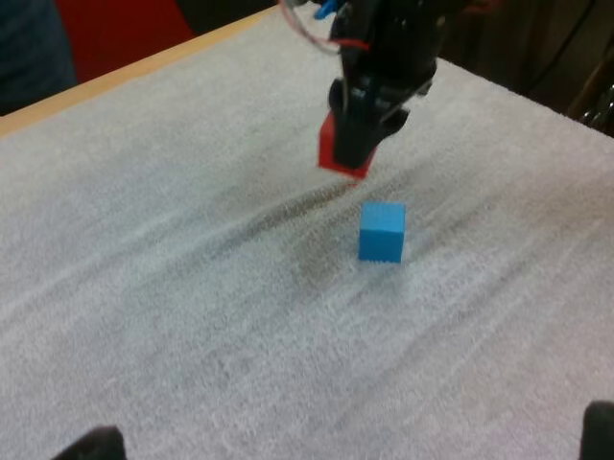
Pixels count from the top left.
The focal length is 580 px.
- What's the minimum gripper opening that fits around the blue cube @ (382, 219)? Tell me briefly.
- A grasp on the blue cube @ (382, 219) requires a jaw opening of about 0.038 meters.
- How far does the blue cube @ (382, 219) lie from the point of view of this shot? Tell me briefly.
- Seen from the camera, the blue cube @ (382, 219) lies at a depth of 0.517 meters.
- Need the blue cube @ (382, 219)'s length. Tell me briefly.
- Taking its longest dimension, the blue cube @ (382, 219) measures about 0.055 meters.
